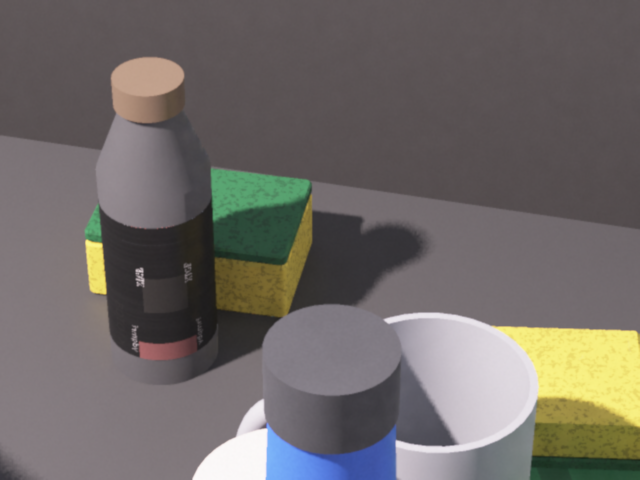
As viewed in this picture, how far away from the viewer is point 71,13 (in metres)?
1.245

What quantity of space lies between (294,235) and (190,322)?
7.5cm

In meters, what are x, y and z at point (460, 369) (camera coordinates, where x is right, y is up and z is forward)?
(0.056, -0.051, 0.738)

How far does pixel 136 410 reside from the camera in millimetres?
828

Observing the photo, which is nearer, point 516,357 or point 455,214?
point 516,357

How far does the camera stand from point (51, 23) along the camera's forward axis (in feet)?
4.112

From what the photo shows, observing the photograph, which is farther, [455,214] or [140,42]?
[140,42]

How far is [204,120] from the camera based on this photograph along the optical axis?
1.270 meters

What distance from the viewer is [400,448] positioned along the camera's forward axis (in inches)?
26.30

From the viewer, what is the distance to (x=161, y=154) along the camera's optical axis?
0.774 metres

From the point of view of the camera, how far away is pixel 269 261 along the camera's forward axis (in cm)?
85.8

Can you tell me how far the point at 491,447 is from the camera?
2.204 ft

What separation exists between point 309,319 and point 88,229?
47.4 cm

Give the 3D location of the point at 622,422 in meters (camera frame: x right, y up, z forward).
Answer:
(0.127, -0.076, 0.782)

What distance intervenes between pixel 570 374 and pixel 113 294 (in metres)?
0.202

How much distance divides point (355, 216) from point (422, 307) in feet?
0.257

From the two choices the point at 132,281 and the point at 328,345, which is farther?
the point at 132,281

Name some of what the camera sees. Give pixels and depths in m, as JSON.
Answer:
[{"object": "bottle", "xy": [157, 229], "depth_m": 0.788}]
